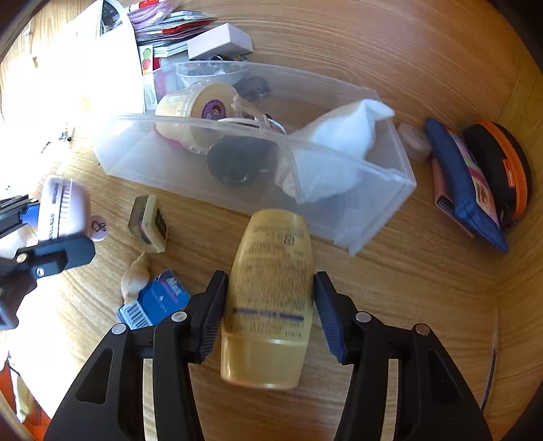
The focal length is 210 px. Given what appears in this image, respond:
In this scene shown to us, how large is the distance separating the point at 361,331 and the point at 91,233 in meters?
0.163

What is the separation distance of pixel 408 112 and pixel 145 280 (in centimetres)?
38.6

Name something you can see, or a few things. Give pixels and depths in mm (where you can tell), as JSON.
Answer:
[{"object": "yellow lotion bottle", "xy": [272, 295], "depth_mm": 96}, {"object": "blue Max box", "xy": [156, 302], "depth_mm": 104}, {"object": "small patterned block", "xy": [149, 224], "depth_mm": 108}, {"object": "blue pouch", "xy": [465, 190]}, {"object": "clear plastic bin", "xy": [384, 190]}]

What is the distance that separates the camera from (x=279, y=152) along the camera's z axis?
0.315 ft

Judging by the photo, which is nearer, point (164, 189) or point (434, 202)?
point (164, 189)

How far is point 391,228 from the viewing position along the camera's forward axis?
164 millimetres

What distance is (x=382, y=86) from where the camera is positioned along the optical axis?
22.7cm

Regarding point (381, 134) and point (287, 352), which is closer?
point (287, 352)

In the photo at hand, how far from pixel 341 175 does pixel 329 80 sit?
0.154m

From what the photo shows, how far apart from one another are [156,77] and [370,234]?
1.032 ft

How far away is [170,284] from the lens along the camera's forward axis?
11.2 centimetres

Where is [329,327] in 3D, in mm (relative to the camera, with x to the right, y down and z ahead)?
(26, 44, 79)

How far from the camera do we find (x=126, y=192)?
15.7 cm

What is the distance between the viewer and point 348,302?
0.084m

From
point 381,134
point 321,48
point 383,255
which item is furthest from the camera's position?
point 321,48

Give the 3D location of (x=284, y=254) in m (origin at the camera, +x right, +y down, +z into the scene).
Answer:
(0.008, 0.016, 0.110)

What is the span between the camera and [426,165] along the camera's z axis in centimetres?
24.1

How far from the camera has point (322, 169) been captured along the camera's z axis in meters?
0.097
